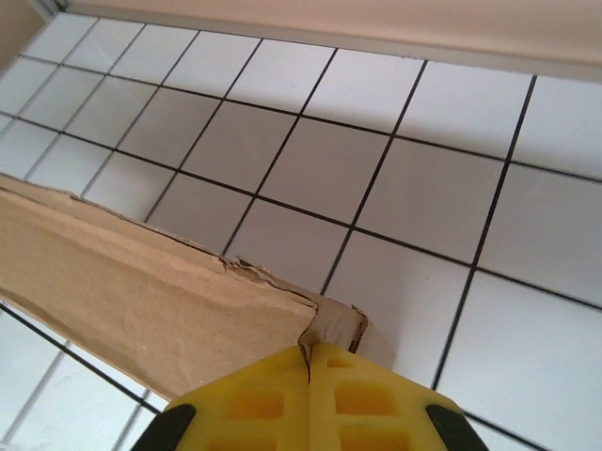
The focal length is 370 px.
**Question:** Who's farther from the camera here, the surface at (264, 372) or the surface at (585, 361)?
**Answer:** The surface at (585, 361).

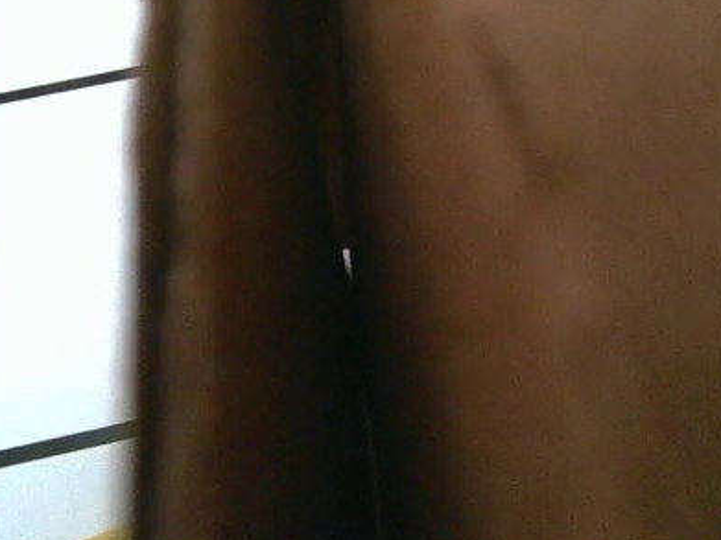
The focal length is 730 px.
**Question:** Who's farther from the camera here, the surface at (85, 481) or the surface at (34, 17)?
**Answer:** The surface at (34, 17).

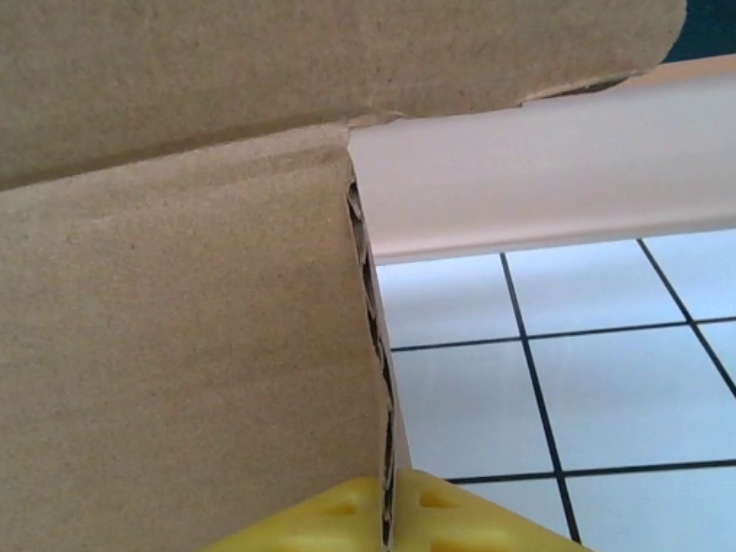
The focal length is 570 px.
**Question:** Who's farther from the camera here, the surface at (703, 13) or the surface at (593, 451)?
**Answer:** The surface at (703, 13).

